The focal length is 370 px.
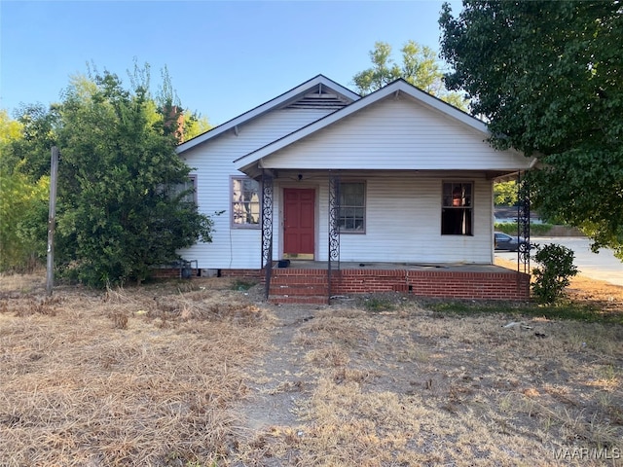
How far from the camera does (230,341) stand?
5.51 meters

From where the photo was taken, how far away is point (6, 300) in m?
8.20

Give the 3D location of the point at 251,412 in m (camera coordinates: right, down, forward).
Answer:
(-0.58, 1.72, 3.57)

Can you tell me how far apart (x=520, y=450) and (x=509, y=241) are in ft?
81.6

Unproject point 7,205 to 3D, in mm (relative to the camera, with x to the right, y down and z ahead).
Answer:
(-9340, -852, 11406)

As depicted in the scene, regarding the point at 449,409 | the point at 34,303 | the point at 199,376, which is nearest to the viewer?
the point at 449,409

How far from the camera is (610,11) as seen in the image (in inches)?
230

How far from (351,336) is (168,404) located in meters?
3.05

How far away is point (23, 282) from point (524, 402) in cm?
1230

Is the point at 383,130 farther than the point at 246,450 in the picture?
Yes

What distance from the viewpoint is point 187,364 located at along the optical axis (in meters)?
4.58

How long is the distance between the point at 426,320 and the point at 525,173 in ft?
13.2

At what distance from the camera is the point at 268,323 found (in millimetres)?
6629

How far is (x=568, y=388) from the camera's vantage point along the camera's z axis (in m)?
4.11

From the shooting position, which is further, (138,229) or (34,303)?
(138,229)

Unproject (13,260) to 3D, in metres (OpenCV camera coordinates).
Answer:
(-9.78, 0.88, 12.18)

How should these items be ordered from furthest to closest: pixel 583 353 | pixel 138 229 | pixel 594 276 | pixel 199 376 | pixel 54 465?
pixel 594 276
pixel 138 229
pixel 583 353
pixel 199 376
pixel 54 465

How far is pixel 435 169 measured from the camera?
27.8 ft

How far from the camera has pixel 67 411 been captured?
3.39m

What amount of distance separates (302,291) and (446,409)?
5185 millimetres

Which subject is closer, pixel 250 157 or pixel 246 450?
pixel 246 450

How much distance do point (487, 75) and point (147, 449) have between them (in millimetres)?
8092

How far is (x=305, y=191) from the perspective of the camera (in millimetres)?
10992
